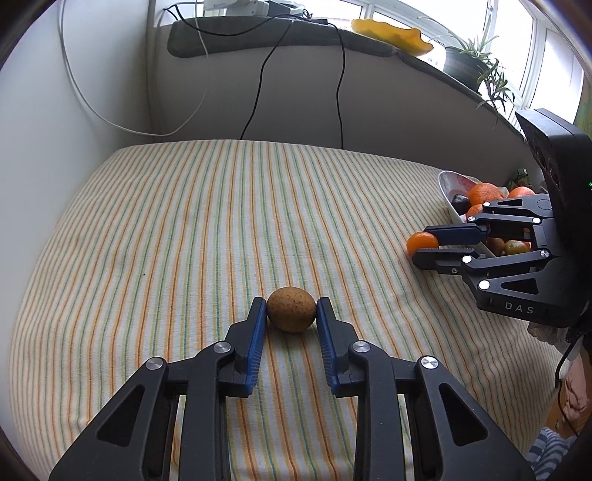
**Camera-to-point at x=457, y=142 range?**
0.461 m

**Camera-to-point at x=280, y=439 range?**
0.080 m

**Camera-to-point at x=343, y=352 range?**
0.077 m

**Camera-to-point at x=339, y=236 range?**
0.178 m

